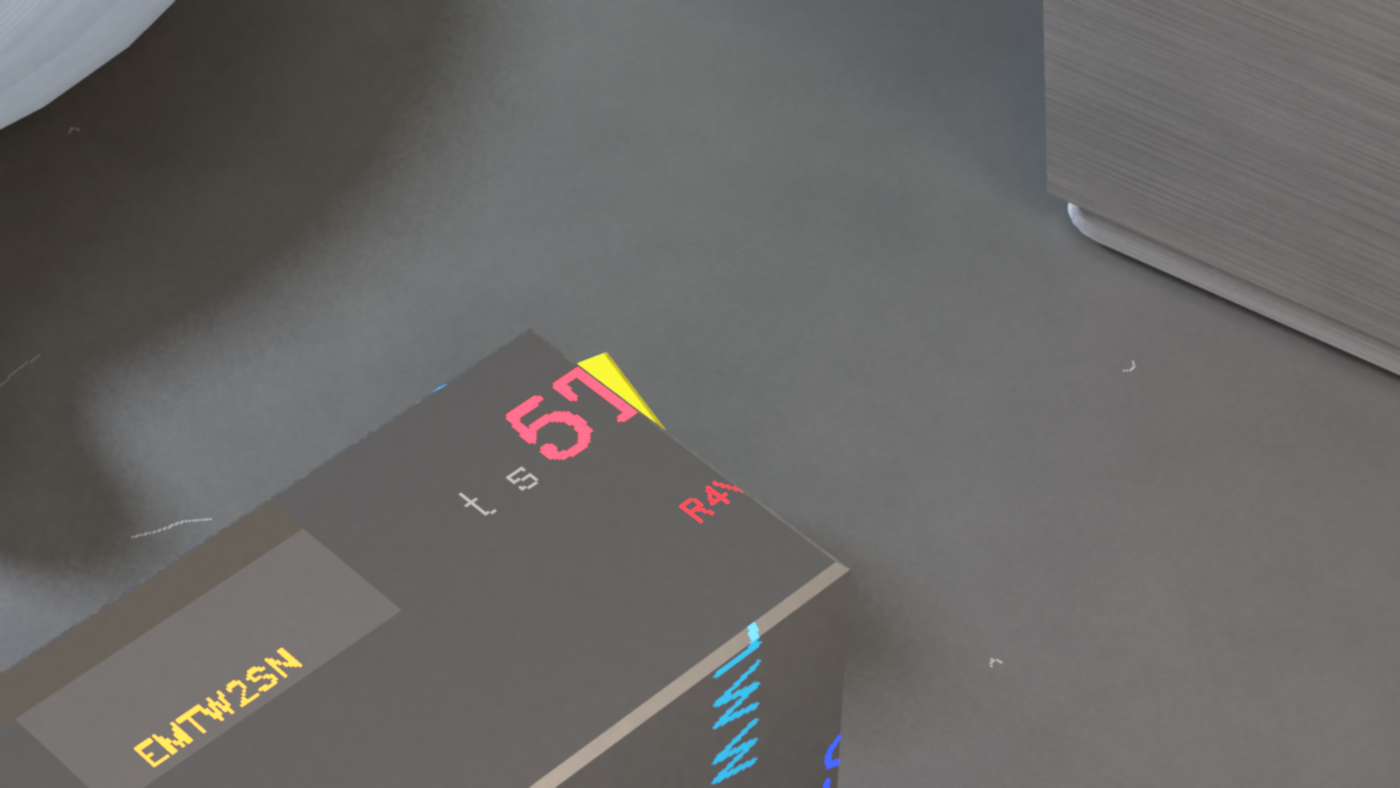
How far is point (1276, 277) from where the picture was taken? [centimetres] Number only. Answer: 54.1
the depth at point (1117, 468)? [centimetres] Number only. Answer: 53.0
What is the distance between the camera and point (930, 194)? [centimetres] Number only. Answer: 57.1
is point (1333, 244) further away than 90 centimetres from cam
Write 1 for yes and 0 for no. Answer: 0
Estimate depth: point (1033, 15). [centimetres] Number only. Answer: 60.2
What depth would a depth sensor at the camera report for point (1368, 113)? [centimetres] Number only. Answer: 50.1
